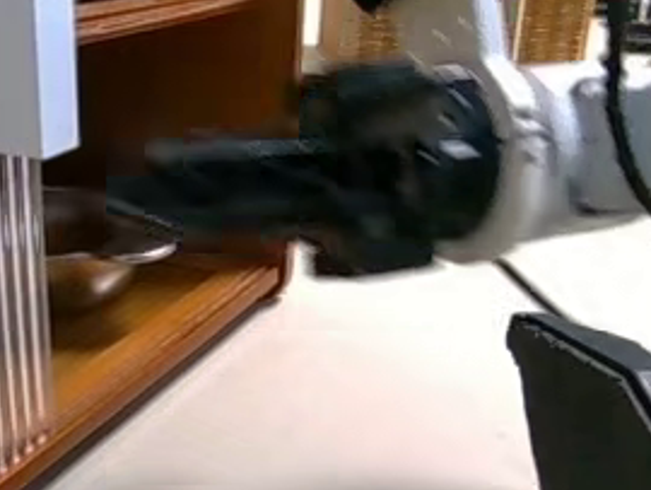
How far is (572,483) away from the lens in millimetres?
99

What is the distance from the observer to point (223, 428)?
0.38m

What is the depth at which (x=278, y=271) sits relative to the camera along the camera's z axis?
0.52 m

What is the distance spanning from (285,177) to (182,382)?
0.511 feet

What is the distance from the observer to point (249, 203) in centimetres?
30.0

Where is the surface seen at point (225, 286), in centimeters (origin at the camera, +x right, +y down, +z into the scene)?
(-5.2, 2.1, 48.5)

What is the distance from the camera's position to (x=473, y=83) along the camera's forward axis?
317 millimetres

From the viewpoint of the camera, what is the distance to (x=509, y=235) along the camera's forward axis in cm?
32.4

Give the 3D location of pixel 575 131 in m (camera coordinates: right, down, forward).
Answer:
(0.081, -0.037, 0.331)

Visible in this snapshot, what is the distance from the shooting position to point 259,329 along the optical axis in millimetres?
486

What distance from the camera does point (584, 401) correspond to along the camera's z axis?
0.10 metres

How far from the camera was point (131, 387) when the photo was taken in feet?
1.29

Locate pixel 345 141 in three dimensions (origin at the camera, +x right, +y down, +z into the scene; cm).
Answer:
(0.5, -3.3, 31.2)

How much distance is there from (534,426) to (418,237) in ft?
0.69

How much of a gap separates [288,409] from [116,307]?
0.11 metres

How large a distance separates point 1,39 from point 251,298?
24.1 centimetres
